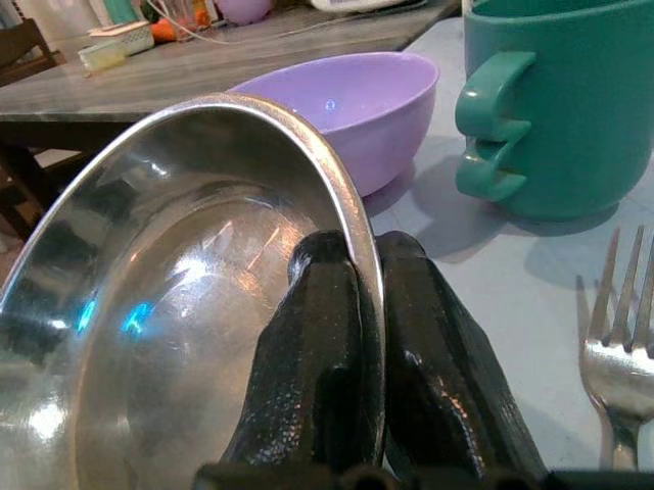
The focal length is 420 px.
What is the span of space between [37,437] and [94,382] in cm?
2.4

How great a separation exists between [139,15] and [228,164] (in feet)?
4.116

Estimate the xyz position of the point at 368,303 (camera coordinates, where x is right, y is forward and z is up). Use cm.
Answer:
(0.7, 7.2, -1.1)

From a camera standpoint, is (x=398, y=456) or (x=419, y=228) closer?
(x=398, y=456)

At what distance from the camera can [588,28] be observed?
0.134 metres

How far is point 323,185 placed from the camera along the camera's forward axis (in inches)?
3.61

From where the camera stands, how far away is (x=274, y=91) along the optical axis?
0.899 feet

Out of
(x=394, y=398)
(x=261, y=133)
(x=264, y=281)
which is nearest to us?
(x=394, y=398)

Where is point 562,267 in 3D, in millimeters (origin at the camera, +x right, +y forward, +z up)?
(93, 163, -12)

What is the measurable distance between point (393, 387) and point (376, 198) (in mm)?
180

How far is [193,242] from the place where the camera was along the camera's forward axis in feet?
0.514

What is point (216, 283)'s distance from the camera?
14.7 cm

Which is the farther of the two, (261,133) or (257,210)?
(257,210)

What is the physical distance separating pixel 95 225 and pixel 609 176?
7.85 inches

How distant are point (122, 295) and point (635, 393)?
177mm

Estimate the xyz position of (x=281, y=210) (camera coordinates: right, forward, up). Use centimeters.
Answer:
(-1.5, 13.7, 0.9)

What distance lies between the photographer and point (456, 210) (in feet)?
0.694

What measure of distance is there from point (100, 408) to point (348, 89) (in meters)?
0.228

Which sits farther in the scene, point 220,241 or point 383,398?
point 220,241

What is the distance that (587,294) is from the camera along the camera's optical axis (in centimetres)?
15.0

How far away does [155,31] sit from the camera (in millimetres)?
988

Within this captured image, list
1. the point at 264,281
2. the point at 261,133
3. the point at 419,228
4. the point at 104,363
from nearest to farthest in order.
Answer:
1. the point at 261,133
2. the point at 264,281
3. the point at 104,363
4. the point at 419,228

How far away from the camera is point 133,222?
0.162 m
